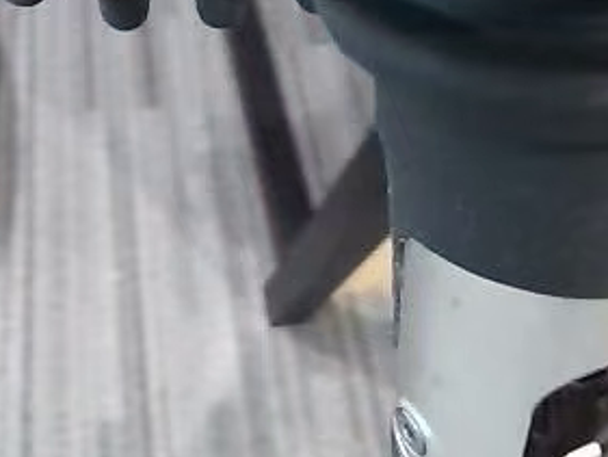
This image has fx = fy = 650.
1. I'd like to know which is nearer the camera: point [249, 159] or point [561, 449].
point [561, 449]
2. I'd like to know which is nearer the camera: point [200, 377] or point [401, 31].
point [401, 31]
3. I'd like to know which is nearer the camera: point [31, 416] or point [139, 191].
point [31, 416]
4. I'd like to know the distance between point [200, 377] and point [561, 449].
59.1 cm
